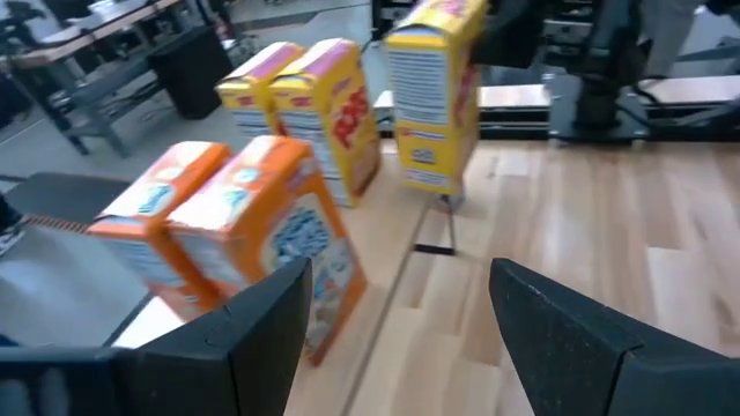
- What distance separates the yellow box at pixel <319, 91> from the camera? Roughly is fine.
- 268mm.
- Sideways adjustment for the yellow box at pixel <319, 91>? Roughly is fine.
- 49mm left.
